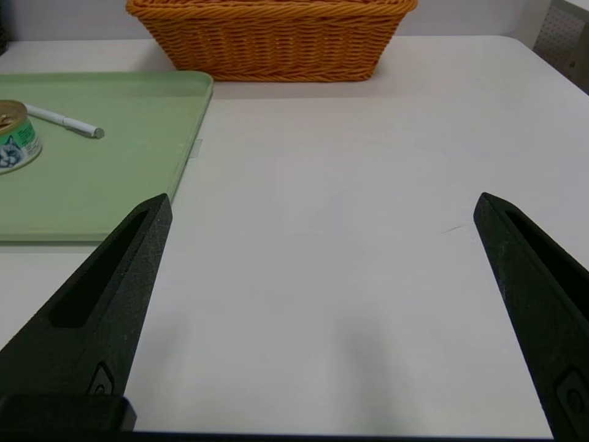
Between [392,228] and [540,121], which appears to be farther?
[540,121]

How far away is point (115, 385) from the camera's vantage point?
3.08 inches

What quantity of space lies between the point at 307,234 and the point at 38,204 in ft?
0.66

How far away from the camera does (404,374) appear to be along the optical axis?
0.19 meters

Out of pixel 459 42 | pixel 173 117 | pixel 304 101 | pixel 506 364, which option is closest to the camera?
pixel 506 364

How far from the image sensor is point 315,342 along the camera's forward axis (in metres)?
0.21

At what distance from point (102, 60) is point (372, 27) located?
349 millimetres

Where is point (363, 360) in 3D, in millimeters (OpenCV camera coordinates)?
(34, 70, 198)

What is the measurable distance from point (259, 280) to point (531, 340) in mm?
167

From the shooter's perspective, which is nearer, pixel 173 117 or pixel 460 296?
pixel 460 296

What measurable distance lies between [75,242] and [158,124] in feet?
0.52

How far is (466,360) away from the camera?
198 mm

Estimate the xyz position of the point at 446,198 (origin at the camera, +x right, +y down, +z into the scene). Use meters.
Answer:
(0.112, -0.016, 0.295)

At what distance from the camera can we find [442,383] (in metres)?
0.19

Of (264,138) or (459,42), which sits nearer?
(264,138)

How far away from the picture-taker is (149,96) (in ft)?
1.39

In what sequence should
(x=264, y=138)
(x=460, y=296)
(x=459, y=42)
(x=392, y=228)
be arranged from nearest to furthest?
(x=460, y=296)
(x=392, y=228)
(x=264, y=138)
(x=459, y=42)

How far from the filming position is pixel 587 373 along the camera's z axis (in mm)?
70

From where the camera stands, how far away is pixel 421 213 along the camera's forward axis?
283 millimetres

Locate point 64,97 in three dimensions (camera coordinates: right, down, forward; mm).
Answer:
(-247, -132, 420)

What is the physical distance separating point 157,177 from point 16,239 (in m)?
0.10

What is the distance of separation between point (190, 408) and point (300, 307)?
0.249 feet

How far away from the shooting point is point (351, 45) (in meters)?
0.41
